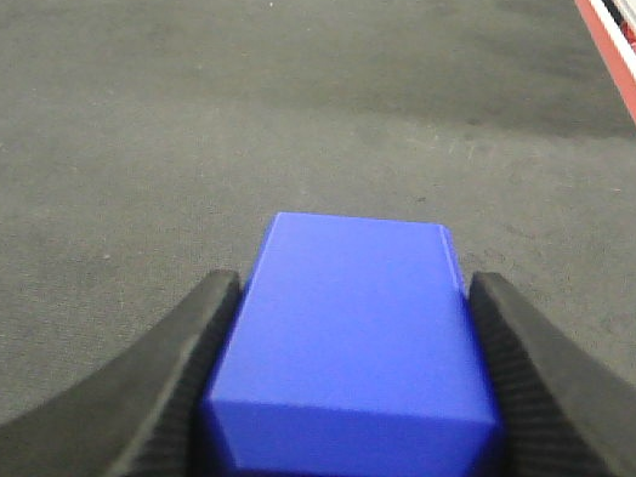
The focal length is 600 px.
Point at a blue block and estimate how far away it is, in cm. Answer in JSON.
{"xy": [348, 374], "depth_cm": 9.3}
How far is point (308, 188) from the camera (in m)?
0.531
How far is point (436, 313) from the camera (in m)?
0.112
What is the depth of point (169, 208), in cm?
49.4
